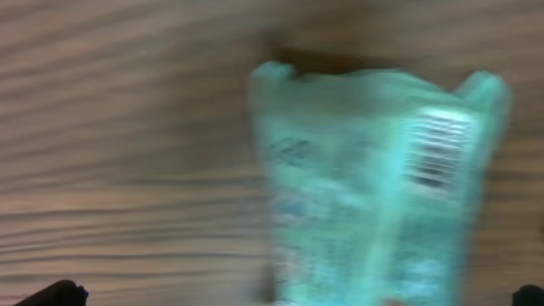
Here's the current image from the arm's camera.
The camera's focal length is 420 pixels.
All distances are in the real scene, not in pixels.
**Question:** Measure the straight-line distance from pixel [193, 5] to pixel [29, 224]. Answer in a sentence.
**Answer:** Taking depth into account, pixel [193, 5] and pixel [29, 224] are 4.5 in apart.

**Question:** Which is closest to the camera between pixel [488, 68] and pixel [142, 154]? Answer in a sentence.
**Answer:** For pixel [488, 68] versus pixel [142, 154], closer to the camera is pixel [488, 68].

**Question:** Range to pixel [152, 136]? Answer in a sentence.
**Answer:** The picture puts pixel [152, 136] at a depth of 6.4 in.

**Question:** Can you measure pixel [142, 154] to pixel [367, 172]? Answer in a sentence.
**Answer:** In the real scene, pixel [142, 154] and pixel [367, 172] are separated by 3.4 in, point to point.

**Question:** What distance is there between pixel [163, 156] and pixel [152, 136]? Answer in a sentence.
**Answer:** The distance separating pixel [163, 156] and pixel [152, 136] is roughly 0.4 in.

